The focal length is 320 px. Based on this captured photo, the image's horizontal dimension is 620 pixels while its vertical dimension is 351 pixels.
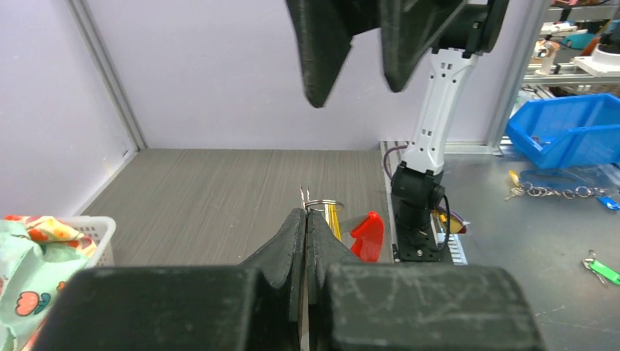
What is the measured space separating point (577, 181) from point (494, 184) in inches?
7.22

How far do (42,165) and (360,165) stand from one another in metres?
0.720

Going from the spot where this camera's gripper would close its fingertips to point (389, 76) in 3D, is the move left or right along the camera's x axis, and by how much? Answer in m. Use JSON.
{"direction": "right", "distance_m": 0.038}

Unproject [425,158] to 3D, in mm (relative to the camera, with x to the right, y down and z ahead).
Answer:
(192, -32, 524)

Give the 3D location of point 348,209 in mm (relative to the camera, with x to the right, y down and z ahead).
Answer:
(85, 70, 694)

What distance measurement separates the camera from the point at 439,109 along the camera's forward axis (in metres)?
0.493

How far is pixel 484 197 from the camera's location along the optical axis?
69.5cm

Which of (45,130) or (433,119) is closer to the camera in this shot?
(433,119)

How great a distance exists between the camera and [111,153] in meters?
0.870

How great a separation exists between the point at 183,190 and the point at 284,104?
33.8 cm

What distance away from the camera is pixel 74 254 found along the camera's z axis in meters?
0.531

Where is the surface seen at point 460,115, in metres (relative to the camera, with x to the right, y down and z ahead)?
(0.391, -0.162, 0.817)

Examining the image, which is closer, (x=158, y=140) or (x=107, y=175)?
(x=107, y=175)

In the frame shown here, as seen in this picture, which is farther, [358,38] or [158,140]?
[158,140]

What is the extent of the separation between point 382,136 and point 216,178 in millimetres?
457

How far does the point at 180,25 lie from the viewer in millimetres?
749

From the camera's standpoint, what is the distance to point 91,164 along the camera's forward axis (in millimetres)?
803

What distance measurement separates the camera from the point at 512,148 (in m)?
0.826

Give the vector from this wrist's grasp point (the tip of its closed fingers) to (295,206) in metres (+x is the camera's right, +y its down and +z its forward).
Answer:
(-0.029, 0.047, 0.563)

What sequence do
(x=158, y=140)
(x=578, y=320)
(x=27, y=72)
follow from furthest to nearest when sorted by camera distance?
(x=158, y=140), (x=27, y=72), (x=578, y=320)

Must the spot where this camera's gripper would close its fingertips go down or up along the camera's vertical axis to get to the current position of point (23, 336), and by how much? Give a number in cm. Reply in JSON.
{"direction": "down", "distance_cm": 16.5}

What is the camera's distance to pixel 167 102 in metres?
0.878

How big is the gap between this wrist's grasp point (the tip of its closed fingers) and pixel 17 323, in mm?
448

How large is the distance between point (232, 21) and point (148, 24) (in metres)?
0.211

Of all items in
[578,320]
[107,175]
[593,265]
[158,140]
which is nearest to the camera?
[578,320]

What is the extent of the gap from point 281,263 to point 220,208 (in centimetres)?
66.9

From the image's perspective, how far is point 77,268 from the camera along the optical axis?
0.479 metres
